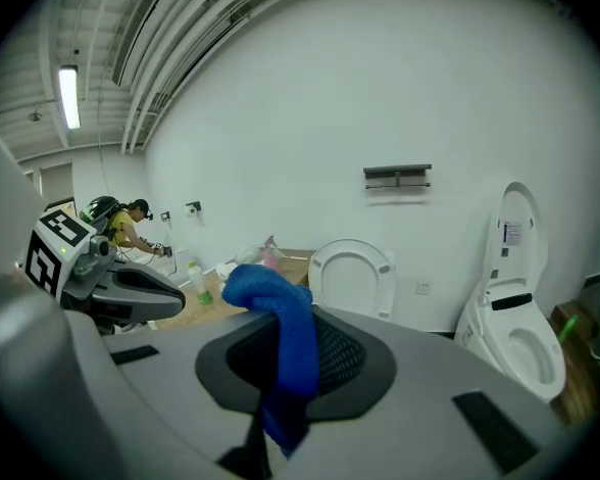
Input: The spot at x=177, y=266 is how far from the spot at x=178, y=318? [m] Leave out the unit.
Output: 1.489
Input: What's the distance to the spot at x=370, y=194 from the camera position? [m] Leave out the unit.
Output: 0.712
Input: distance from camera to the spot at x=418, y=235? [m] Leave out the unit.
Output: 0.653
